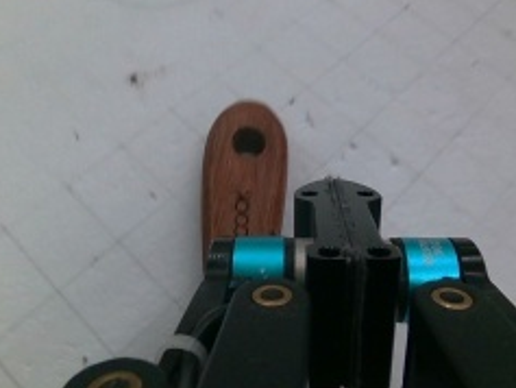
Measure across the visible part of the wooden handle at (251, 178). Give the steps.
Actual span ~ 2.4 cm
Edge pixels: (203, 178), (286, 178)
Span in pixels = 286 - 203 = 83 px
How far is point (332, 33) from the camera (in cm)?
17.3
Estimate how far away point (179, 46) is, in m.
0.164
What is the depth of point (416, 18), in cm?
18.1
